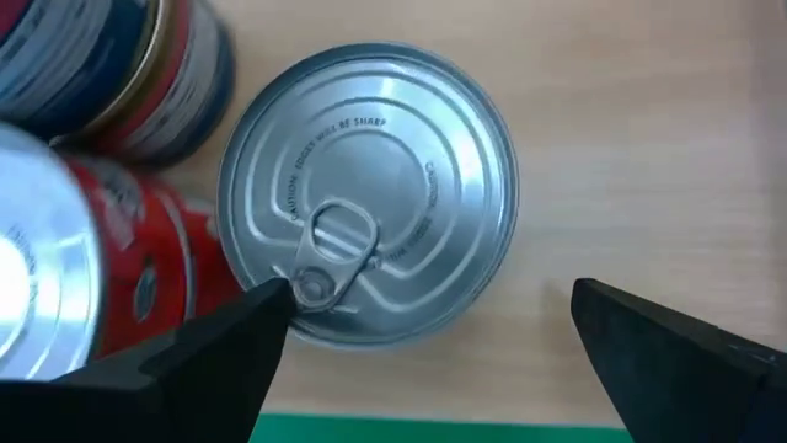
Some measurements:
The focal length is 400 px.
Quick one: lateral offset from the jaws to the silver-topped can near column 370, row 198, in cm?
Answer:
1.7 centimetres to the left
